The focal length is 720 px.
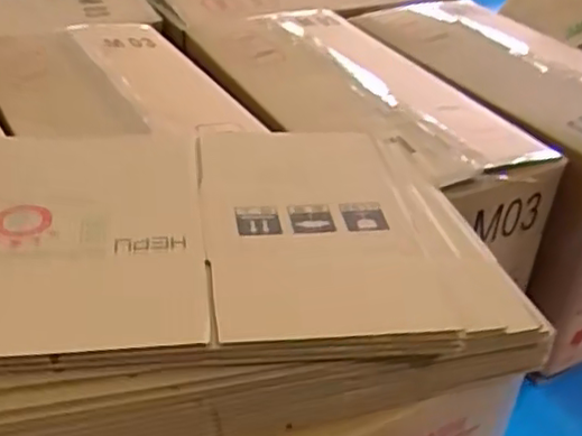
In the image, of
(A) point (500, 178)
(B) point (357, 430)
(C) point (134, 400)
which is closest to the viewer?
(C) point (134, 400)

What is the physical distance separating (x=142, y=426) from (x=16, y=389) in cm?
8.3

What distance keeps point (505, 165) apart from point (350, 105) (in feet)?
0.82

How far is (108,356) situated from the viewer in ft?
1.48

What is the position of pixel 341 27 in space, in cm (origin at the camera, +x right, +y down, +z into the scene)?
(8.7, -32.8, 125.6)

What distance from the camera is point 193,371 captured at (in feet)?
1.52

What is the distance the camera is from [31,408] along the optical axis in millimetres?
442

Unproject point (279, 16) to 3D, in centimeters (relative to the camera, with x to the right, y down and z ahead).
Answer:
(-2.0, -35.8, 129.6)

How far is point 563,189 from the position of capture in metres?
0.92

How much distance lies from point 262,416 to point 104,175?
0.25m

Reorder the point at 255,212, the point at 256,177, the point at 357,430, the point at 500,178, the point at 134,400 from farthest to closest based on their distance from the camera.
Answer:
the point at 500,178, the point at 256,177, the point at 255,212, the point at 357,430, the point at 134,400

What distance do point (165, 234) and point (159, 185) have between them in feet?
0.19

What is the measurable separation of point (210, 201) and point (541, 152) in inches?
19.26

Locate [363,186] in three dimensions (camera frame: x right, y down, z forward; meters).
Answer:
(0.061, -0.026, 0.608)

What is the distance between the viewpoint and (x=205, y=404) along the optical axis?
0.47m

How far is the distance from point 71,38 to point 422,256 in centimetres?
72.6

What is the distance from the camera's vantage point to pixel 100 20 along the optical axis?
1170 millimetres

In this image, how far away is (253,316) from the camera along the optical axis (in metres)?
0.55

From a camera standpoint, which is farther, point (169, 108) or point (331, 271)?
point (169, 108)

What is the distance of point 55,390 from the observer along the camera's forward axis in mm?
448

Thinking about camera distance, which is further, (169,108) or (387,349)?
(169,108)

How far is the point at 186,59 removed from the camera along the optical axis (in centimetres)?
108.1

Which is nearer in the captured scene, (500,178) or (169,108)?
(500,178)
